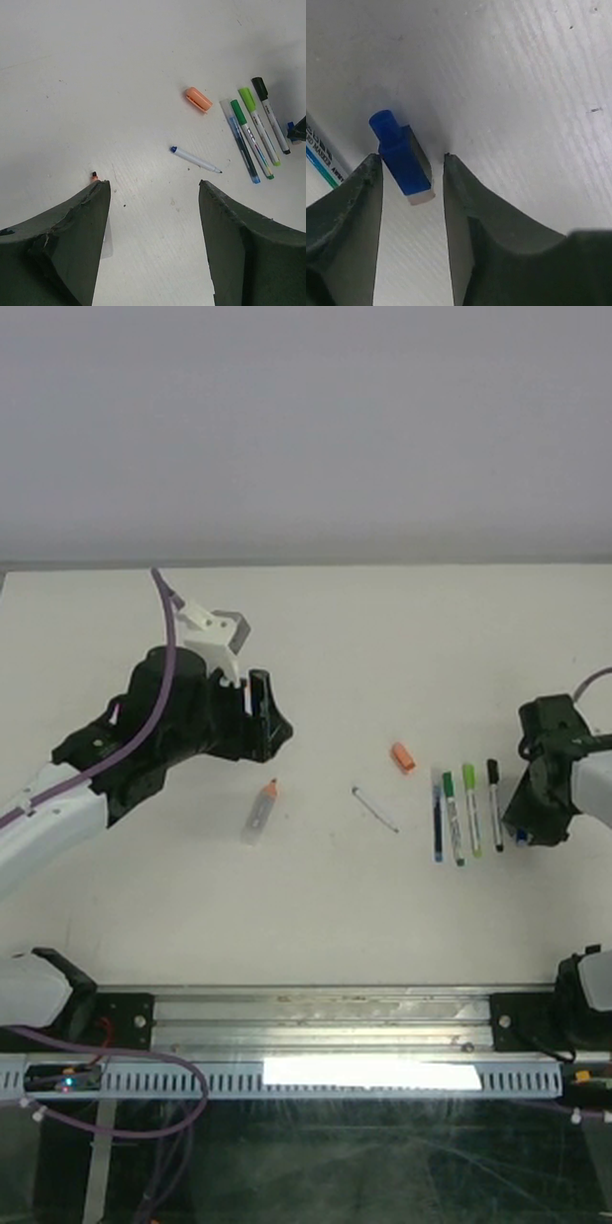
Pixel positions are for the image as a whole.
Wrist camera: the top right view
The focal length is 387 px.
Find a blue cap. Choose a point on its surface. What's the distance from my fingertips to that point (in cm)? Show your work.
Where the fingertips would meet: at (413, 163), depth ≈ 14.9 cm
Blue cap: at (402, 154), depth ≈ 13.9 cm
Forward = object depth - fingertip depth = 13.9 - 14.9 = -1.0 cm
Right of the fingertips ≈ -0.4 cm
Down from the fingertips ≈ -0.5 cm
Total distance = √(forward² + right² + down²) = √((-1.0)² + (-0.4)² + (-0.5)²) = 1.2 cm
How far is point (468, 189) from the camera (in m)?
0.10
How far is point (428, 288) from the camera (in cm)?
19.8
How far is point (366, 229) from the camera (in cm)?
9.0
